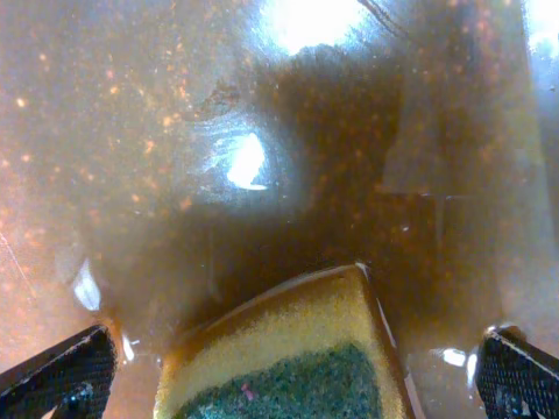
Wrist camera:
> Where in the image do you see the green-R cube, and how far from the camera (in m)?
There isn't a green-R cube in this view.
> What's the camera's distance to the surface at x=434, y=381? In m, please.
About 0.097m
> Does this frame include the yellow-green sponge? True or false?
True
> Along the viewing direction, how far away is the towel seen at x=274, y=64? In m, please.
I can't tell, because I don't see any towel.
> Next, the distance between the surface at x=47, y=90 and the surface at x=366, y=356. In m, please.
About 0.091m
